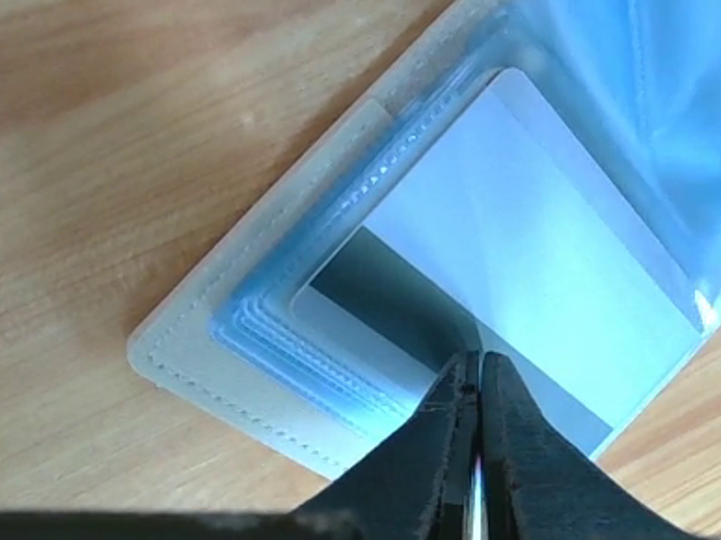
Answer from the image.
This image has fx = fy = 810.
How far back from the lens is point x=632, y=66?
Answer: Roughly 137 millimeters from the viewpoint.
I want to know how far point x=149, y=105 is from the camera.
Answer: The camera is 121 millimeters from point x=149, y=105.
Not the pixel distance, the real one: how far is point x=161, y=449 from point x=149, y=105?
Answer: Straight line: 64 millimeters.
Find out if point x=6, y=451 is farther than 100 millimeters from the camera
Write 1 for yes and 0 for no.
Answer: 1
